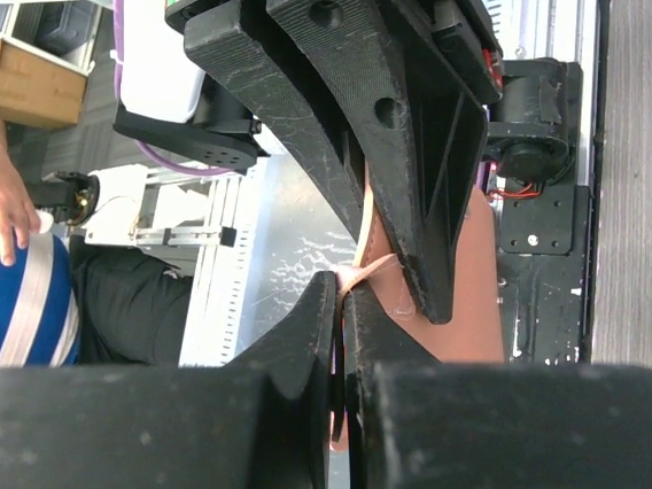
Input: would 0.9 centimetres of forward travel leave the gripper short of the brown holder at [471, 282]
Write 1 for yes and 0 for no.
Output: 1
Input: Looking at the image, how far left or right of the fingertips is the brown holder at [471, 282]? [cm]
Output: right 4.9
